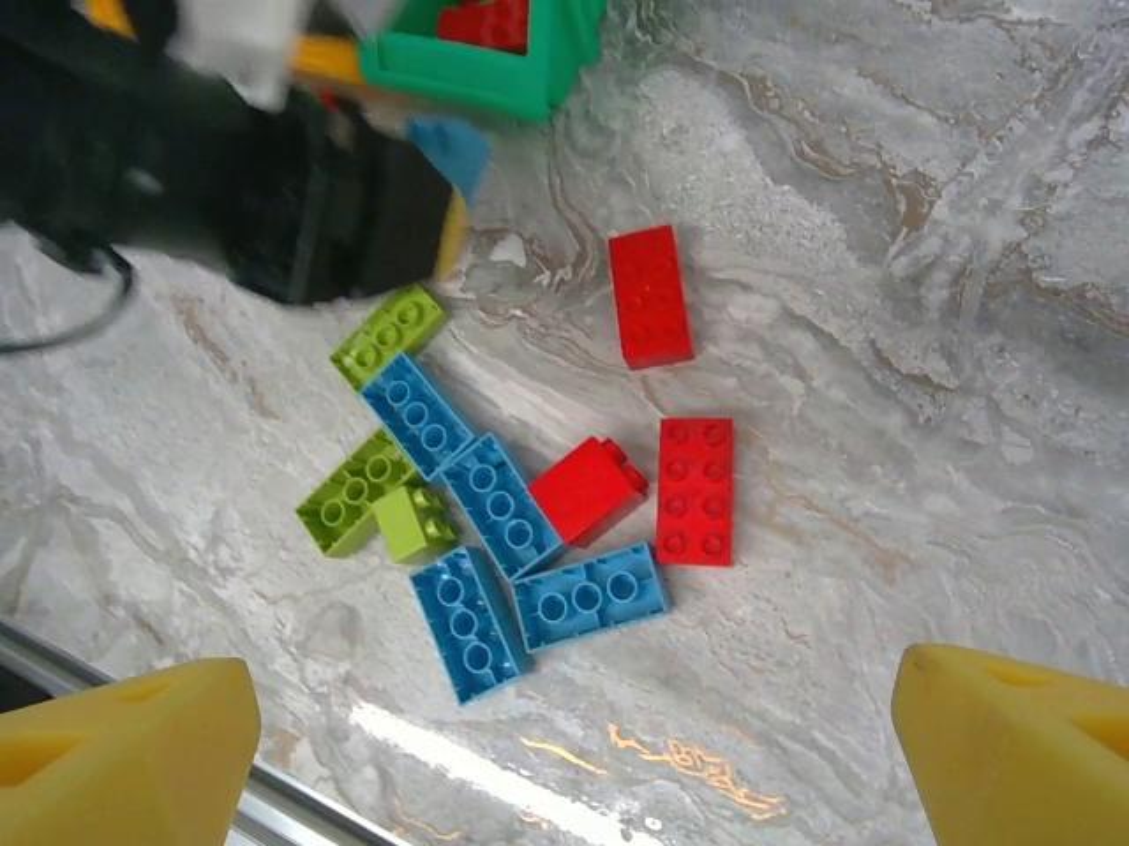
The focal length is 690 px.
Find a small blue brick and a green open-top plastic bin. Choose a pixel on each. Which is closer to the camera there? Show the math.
Small blue brick: pixel (468, 615), depth ~ 31.5 cm
Green open-top plastic bin: pixel (410, 60), depth ~ 37.1 cm
Compare the depths: 31.5 < 37.1
Closer to the camera: small blue brick
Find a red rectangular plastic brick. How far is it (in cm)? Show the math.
Pixel: (695, 445)
Edges: (693, 562), (698, 418)
Apparent size = sqrt((698 - 693)**2 + (562 - 418)**2) = 144 px
Real size ~ 6.2 cm
Distance = focal length * real size / apparent size = 690 * 6.2 / 144 = 29.7 cm
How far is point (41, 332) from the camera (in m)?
0.464
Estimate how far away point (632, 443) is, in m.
0.328
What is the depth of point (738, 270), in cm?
33.4
